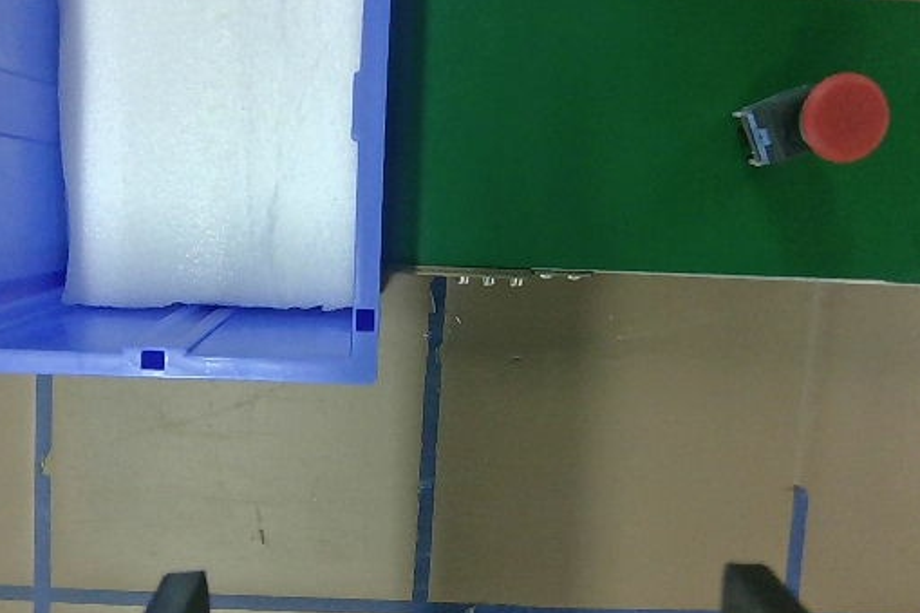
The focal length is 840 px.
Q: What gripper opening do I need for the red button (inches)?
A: Around 1.6 inches
